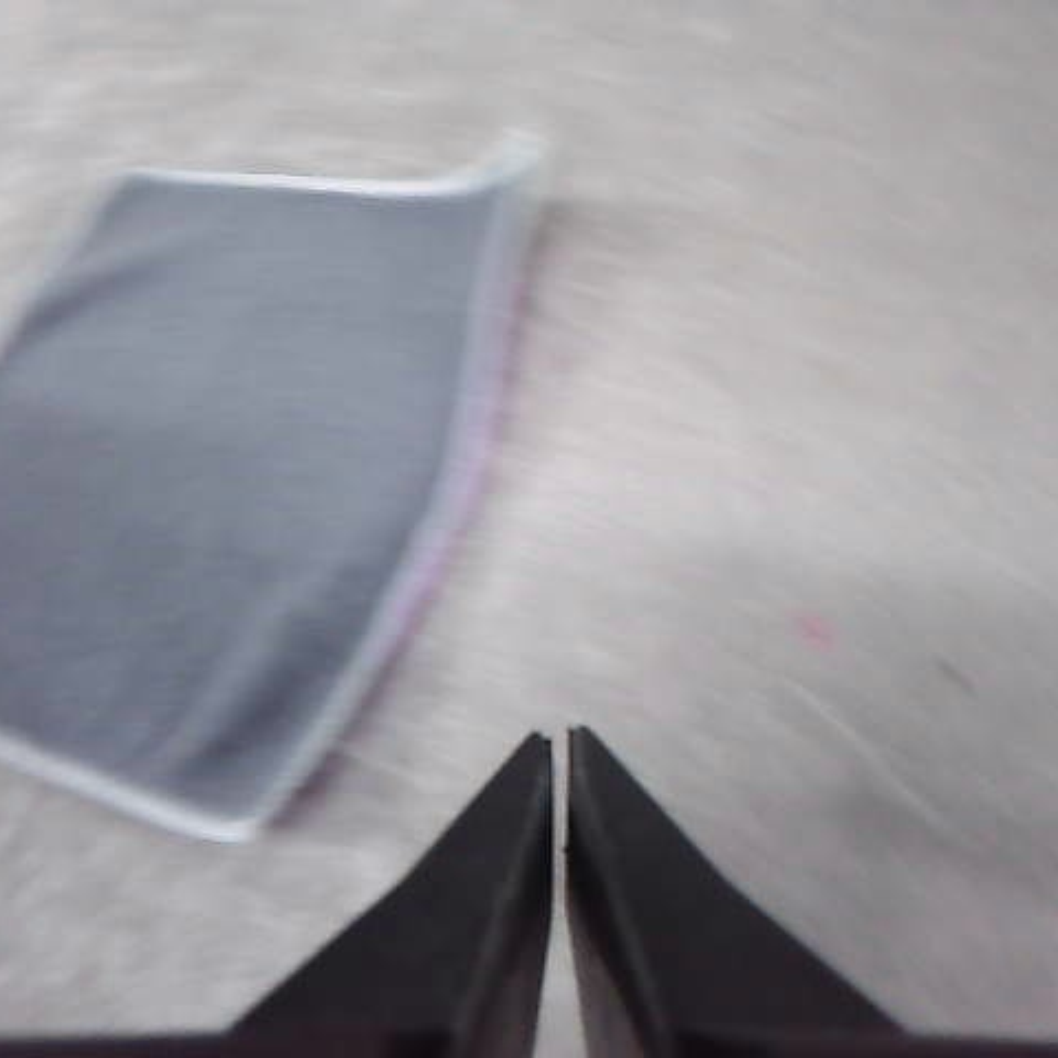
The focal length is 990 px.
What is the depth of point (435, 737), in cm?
28.8
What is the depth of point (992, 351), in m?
0.31
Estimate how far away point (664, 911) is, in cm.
8.2
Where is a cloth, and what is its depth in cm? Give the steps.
Position in the image: (188, 488)
Edge pixels: (9, 764), (391, 179)
Span in pixels = √((391 - 9)² + (764 - 179)²) = 699 px
Real span ≈ 25.8 cm
Distance = focal length · real span / span in pixels = 990 · 25.8 / 699 = 36.5 cm
